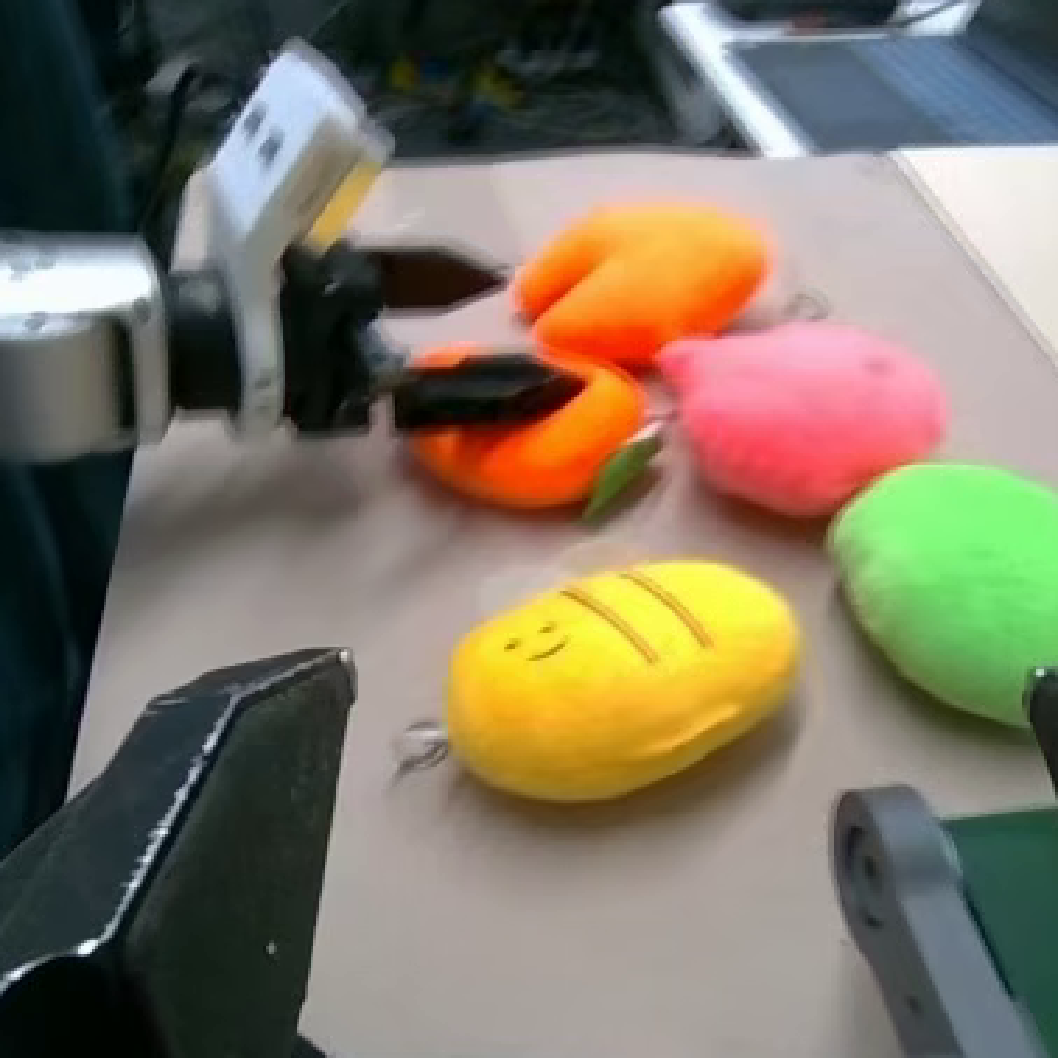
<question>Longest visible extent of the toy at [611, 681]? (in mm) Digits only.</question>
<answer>104</answer>
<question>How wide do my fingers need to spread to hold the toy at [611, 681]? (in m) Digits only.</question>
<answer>0.061</answer>
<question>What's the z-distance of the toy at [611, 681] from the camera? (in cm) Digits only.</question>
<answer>29.0</answer>
